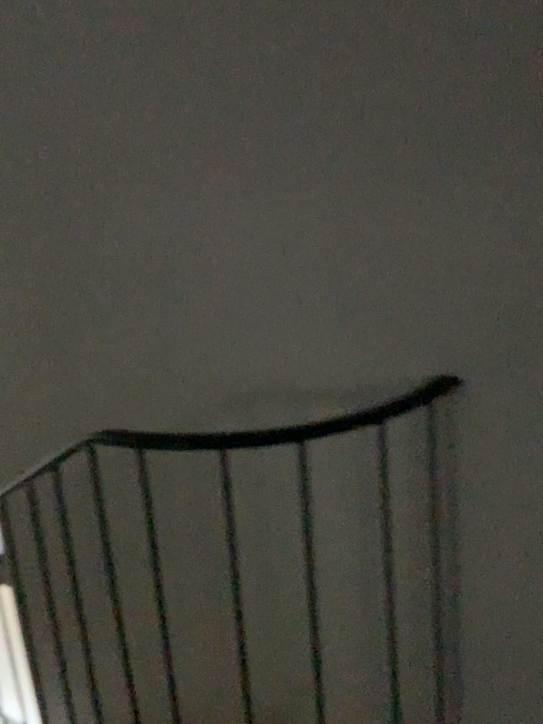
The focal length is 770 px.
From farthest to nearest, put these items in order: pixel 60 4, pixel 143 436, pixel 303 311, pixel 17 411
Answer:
1. pixel 17 411
2. pixel 143 436
3. pixel 60 4
4. pixel 303 311

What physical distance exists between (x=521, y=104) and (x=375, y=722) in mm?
1490

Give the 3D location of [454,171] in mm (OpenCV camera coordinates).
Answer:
(333, -347, 1387)

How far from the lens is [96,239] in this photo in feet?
6.60

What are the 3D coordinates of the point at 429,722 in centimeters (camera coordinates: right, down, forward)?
(37, 84, 182)

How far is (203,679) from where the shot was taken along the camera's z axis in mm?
2255

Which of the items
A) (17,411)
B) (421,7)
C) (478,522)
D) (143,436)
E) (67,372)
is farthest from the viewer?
(17,411)

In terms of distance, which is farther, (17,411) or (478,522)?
(17,411)

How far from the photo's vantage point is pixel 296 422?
1789mm

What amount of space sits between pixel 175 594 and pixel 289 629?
14.1 inches

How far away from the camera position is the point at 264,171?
1633 millimetres

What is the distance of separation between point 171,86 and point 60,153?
1.44 ft

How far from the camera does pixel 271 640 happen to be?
6.72ft

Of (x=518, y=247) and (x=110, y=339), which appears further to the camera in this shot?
(x=110, y=339)

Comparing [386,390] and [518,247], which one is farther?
[386,390]

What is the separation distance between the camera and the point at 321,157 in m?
1.54

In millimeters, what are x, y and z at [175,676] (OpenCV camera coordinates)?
(-278, 906, 2256)

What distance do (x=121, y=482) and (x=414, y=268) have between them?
1.16 metres

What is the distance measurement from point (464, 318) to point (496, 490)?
13.9 inches

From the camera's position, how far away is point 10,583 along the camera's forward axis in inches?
82.4

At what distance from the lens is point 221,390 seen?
1.90 metres

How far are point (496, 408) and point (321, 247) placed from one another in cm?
48

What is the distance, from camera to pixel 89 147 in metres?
1.92
